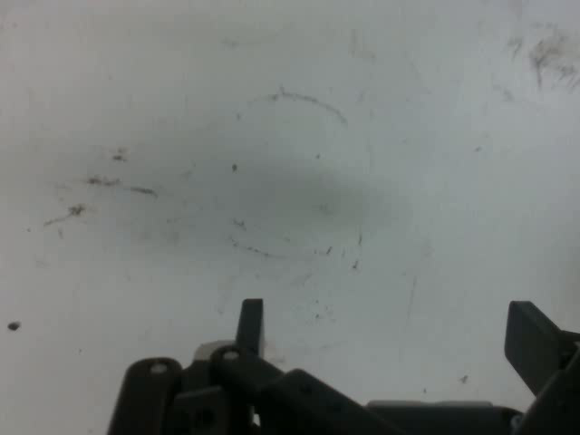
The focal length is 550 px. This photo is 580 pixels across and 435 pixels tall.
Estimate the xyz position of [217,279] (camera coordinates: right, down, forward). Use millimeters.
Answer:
(-46, 40, 344)

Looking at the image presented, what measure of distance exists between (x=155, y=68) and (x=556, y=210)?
0.267 metres

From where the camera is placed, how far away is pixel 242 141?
0.351 meters

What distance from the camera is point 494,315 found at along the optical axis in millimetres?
335

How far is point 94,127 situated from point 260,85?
4.30 inches

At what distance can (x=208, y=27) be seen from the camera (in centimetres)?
35.6

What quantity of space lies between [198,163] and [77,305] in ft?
0.383

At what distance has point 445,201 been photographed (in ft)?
1.129

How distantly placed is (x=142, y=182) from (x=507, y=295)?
237 millimetres

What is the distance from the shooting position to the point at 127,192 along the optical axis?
350 millimetres

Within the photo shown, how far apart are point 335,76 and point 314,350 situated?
0.569ft

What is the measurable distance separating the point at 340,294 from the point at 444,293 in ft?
0.209

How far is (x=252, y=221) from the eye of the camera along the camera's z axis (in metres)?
0.347

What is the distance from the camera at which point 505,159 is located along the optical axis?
345mm

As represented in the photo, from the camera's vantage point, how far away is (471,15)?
1.154 feet

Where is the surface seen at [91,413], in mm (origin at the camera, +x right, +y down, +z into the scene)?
(-121, 120, 338)

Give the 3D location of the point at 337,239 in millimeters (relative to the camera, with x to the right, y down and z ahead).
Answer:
(30, 14, 344)

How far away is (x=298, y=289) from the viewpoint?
341 mm
